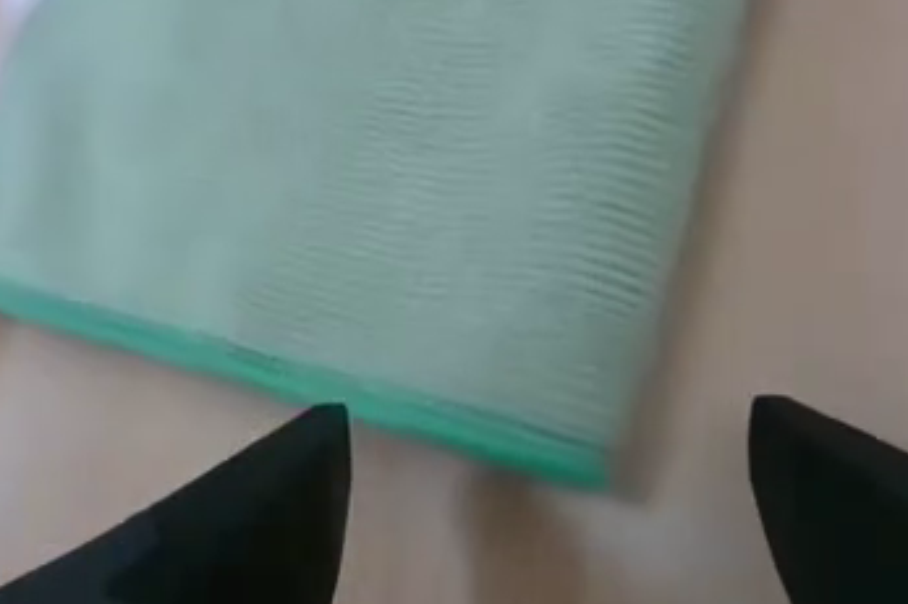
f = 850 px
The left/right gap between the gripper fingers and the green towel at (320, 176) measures 37 mm to the left.
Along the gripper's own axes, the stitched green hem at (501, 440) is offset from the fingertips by 5 mm to the left, 7 mm down and 11 mm forward.
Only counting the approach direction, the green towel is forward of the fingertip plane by 58 mm.
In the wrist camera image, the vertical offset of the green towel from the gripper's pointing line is 22 mm up.
